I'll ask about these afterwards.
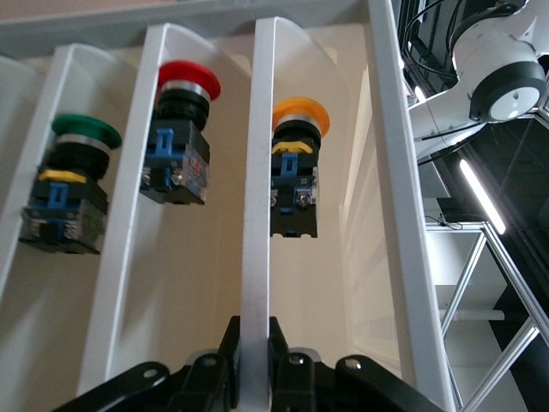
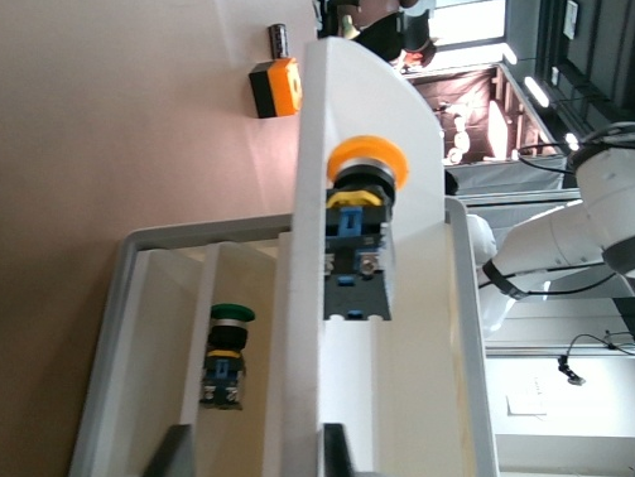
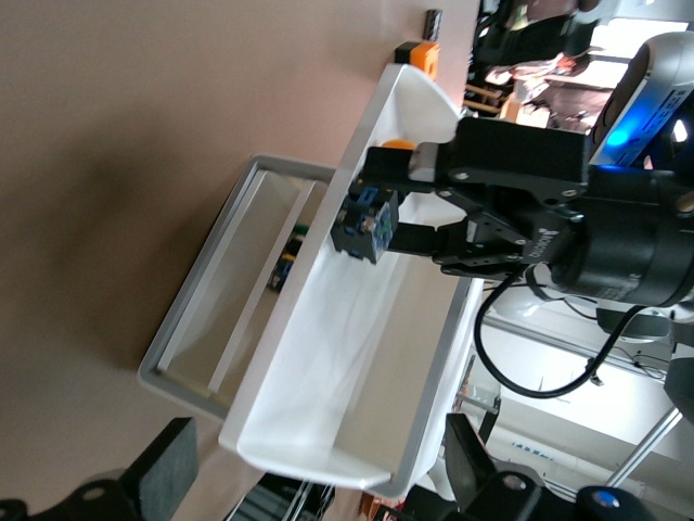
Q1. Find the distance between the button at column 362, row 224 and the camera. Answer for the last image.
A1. about 24.1 centimeters

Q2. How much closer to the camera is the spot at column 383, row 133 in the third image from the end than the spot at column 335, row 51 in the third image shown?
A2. 45.4 centimeters

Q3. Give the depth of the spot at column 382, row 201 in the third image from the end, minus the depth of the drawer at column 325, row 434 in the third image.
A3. -19.6 centimeters

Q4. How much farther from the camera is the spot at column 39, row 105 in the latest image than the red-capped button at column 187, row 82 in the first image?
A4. 10.0 centimeters

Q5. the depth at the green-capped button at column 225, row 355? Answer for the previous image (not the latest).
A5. about 35.2 centimeters

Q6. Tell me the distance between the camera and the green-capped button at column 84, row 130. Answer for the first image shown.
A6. about 19.2 centimeters

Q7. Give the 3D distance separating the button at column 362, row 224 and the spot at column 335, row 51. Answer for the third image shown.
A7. about 47.1 centimeters

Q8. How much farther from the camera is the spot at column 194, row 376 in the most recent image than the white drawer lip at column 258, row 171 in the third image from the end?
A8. 27.3 centimeters

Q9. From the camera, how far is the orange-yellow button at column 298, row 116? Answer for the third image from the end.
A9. about 19.0 centimeters

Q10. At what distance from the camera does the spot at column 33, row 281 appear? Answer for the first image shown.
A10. about 17.5 centimeters

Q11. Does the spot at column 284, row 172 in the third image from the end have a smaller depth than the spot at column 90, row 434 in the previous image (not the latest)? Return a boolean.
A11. true

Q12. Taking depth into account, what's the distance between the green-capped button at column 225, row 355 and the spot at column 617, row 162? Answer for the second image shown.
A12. about 53.6 centimeters

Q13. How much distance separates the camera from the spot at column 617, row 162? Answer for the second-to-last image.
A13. about 61.7 centimeters

